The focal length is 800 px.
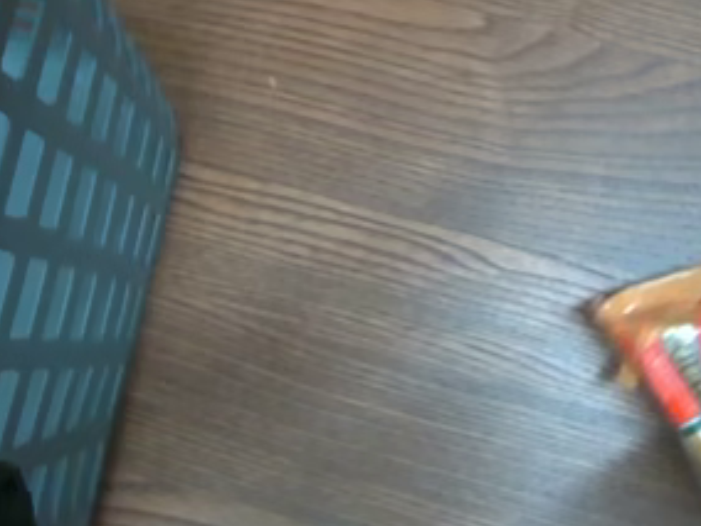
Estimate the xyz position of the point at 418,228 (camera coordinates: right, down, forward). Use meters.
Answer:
(0.037, -0.019, 0.424)

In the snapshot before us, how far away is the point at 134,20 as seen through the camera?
457mm

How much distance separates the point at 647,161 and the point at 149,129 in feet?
0.826

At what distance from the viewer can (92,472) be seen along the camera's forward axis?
0.382m

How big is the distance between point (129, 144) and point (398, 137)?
14.9 centimetres

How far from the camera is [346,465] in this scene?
1.355 feet

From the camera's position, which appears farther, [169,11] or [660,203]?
[169,11]

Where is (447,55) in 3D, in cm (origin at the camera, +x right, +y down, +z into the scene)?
(5.4, -11.4, 43.4)

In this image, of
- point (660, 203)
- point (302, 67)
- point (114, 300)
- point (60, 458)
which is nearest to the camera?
point (60, 458)

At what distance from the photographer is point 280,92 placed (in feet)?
1.451

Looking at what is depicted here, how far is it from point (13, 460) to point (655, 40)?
364mm

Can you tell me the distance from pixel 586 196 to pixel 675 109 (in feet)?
0.228

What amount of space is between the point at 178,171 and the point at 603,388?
251 mm

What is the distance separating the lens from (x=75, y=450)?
353 millimetres

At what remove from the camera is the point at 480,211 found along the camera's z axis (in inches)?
16.56

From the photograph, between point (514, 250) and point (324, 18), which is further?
point (324, 18)

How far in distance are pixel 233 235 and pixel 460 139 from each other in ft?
0.431

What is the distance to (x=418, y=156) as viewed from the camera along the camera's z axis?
42.8cm

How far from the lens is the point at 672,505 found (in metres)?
0.391

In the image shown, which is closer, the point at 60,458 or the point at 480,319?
the point at 60,458

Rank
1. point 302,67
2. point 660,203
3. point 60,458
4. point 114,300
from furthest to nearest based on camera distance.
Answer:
point 302,67 > point 660,203 > point 114,300 > point 60,458

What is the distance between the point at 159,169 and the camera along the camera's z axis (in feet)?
1.289

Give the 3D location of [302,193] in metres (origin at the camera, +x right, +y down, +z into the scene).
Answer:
(-0.025, -0.037, 0.433)
